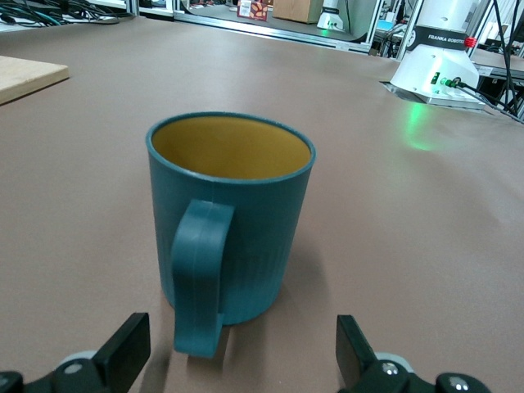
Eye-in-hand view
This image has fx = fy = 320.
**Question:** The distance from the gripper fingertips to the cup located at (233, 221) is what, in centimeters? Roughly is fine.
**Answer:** The gap is 6 cm.

